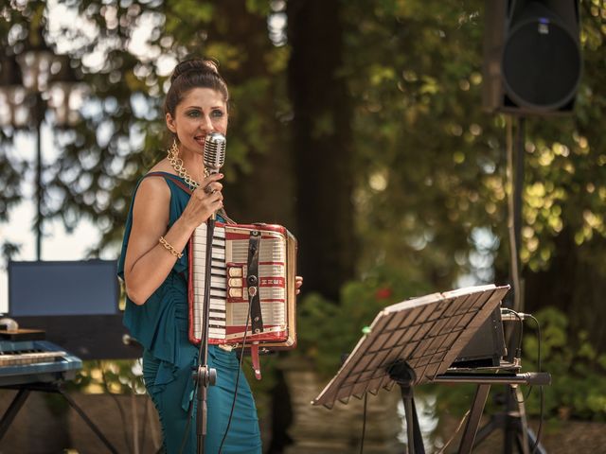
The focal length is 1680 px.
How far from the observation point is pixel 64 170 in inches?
596

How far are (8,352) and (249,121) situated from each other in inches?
233

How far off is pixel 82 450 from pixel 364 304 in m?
2.33

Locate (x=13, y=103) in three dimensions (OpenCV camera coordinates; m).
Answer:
(-2.56, -1.09, 14.89)

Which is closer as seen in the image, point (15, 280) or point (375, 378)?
point (375, 378)

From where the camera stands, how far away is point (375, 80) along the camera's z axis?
49.8 feet

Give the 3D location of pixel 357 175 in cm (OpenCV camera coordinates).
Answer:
(65, -61, 2000)

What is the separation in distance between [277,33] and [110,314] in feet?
25.3

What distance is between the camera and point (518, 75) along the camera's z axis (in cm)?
911

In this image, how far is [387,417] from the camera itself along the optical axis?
1116 cm

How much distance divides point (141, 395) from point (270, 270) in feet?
17.1

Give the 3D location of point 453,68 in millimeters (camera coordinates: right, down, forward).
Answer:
(1189, -1257, 13324)

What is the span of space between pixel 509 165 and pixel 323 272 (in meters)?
6.30

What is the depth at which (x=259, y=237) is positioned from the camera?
5797mm

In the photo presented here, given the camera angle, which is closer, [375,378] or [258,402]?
[375,378]

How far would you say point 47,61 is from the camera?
14.1m

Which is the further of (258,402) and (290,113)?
(290,113)

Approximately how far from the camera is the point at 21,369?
760 cm

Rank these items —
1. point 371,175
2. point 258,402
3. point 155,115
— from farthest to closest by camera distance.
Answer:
point 371,175
point 155,115
point 258,402

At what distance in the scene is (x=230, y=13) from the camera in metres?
13.9

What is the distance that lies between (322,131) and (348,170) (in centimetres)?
62

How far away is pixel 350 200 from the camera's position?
16.6 meters

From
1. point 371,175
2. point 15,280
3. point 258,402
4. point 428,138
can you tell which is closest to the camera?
point 15,280
